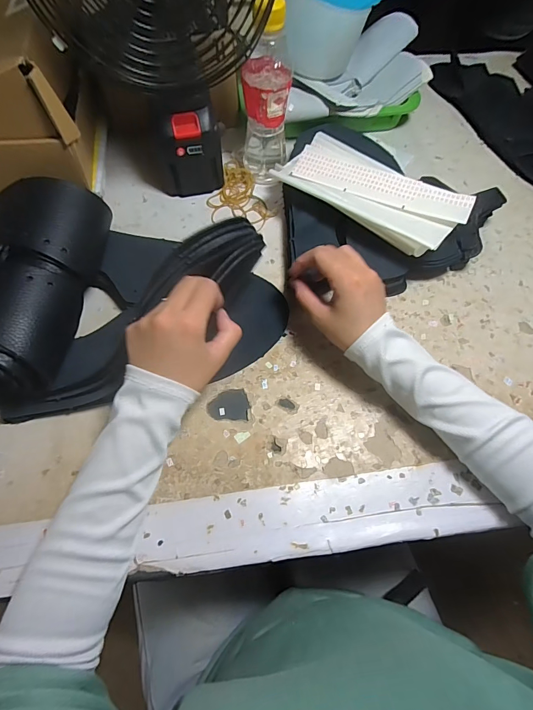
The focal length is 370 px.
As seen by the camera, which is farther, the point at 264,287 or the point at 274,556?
the point at 264,287

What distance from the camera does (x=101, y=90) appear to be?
0.502 metres

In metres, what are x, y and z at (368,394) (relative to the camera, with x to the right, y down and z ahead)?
(0.108, 0.042, 0.390)

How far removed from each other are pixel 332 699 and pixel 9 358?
328 mm

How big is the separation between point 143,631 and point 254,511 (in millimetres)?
299

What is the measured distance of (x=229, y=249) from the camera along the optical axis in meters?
0.325

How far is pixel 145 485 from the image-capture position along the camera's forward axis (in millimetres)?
296

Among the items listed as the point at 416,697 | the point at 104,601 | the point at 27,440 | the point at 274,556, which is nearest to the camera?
the point at 416,697

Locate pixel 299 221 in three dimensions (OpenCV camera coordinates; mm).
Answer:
(39, -160, 440)

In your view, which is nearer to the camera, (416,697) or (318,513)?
(416,697)

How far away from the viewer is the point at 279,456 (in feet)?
1.175

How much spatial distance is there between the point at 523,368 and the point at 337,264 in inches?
9.60

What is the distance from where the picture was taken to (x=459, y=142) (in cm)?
54.7

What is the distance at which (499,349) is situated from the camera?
0.406 metres

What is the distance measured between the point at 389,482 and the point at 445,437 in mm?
67

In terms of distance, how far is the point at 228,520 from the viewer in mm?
334

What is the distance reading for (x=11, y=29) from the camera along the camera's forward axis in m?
0.365

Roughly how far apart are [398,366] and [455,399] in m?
0.057

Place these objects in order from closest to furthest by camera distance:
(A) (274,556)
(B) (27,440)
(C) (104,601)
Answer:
(C) (104,601) < (A) (274,556) < (B) (27,440)

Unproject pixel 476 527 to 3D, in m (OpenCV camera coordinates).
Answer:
(0.191, 0.157, 0.336)

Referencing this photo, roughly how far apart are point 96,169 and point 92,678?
20.60 inches

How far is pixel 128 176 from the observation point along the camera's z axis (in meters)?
0.514

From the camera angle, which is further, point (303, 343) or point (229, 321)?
point (303, 343)
